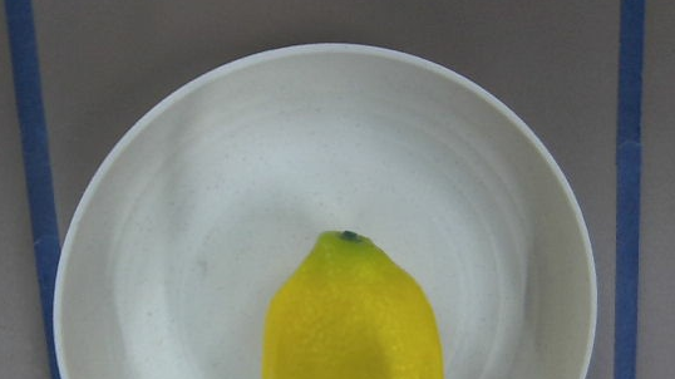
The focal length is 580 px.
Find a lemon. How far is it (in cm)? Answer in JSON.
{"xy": [351, 359], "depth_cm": 17.5}
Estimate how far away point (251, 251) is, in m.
0.230
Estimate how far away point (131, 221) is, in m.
0.219
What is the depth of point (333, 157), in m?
0.225
